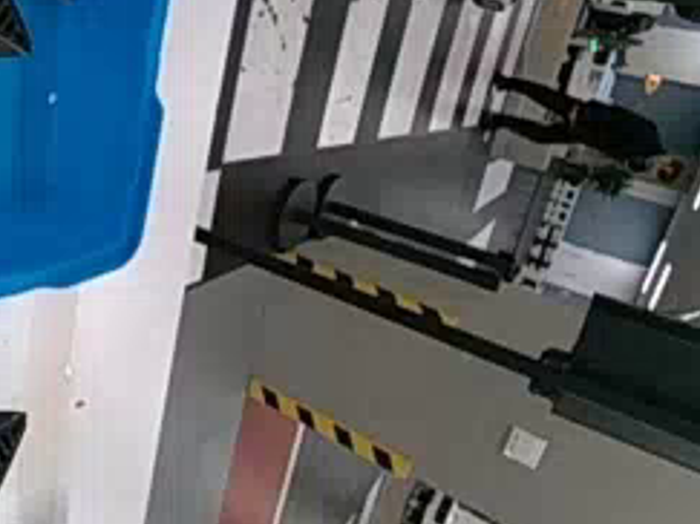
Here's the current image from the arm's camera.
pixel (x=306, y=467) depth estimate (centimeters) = 423
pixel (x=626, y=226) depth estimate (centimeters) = 1139
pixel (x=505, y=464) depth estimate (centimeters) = 250
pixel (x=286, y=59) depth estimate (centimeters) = 219
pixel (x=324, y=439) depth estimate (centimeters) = 435
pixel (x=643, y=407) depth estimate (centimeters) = 154
